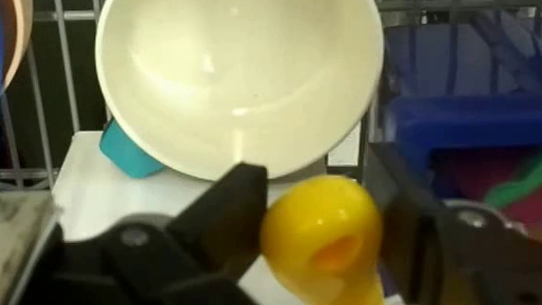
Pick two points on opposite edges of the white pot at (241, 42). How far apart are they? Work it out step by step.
True span: about 12.4 cm
Edge pixels: (96, 27), (382, 54)
Apparent span = sqrt((382 - 96)^2 + (54 - 27)^2) = 287 px
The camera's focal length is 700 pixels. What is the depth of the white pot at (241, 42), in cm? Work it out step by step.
Distance from the camera = focal length * true span / apparent span = 700 * 12.4 / 287 = 30.2 cm
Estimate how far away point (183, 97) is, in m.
0.344
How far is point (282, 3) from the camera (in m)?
0.321
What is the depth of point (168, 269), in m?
0.112
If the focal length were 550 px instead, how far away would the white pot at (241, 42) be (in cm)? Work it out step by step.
Distance from the camera = focal length * true span / apparent span = 550 * 12.4 / 287 = 23.8 cm
